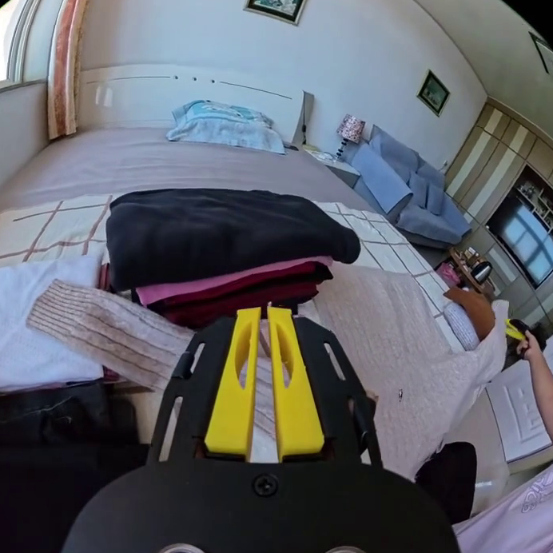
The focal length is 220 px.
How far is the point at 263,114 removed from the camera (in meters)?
1.872

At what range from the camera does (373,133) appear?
2.365 meters

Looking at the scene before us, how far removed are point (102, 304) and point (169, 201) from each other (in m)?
0.192

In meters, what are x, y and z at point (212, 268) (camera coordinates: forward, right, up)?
(0.273, -0.078, 0.011)

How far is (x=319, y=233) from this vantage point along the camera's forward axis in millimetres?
352

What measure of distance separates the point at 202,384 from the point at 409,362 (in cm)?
65.1

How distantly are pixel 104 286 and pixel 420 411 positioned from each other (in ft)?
2.528

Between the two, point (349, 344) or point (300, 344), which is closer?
point (300, 344)

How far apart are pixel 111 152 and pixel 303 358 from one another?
5.007 ft

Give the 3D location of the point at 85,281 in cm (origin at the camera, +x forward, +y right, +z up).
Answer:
(29.5, -32.0, 0.4)

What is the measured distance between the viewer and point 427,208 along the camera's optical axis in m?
3.040

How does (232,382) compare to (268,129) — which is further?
(268,129)

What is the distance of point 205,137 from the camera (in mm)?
1446

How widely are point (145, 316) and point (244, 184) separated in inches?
34.01

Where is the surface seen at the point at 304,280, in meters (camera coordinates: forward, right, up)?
(0.427, 0.053, -0.008)

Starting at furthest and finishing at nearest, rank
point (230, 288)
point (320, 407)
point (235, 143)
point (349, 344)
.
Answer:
1. point (235, 143)
2. point (349, 344)
3. point (230, 288)
4. point (320, 407)

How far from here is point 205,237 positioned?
26.2 centimetres

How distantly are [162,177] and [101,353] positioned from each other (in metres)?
0.861

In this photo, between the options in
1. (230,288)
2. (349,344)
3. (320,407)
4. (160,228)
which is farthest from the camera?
(349,344)

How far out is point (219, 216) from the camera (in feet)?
0.981

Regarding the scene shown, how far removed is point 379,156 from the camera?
2.261m

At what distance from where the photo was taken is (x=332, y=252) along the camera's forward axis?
0.389m

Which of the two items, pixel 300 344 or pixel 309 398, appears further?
pixel 300 344
